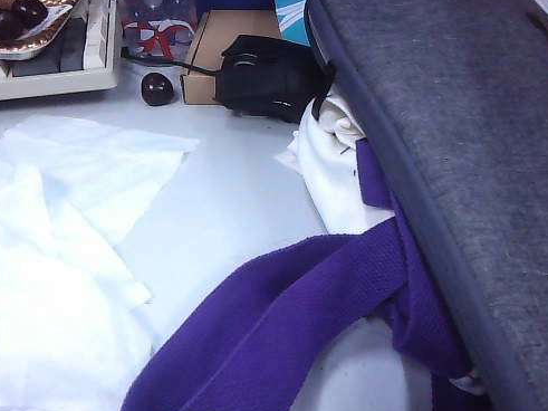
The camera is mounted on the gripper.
[request] is the white wet wipe at (x=40, y=260) further away than 400 millimeters from cam
Format: JSON
[reply] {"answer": false}
[request] Along the viewing direction, how far away is the grey case at (x=465, y=160) in mm? Format: JSON
[reply] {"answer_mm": 231}
[request] Depth reading at pixel (x=95, y=136) in mm? Format: JSON
[reply] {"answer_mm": 412}
[request] Does pixel (x=336, y=241) appear closer to the camera than pixel (x=303, y=363) in this picture? Format: JSON
[reply] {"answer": false}
[request] Check whether the distance from the camera to pixel (x=269, y=404) exceeds 300 millimeters. Format: JSON
[reply] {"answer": false}
[request] Need to know if pixel (x=508, y=209) is further from the camera than pixel (x=23, y=285). Format: JSON
[reply] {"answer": false}
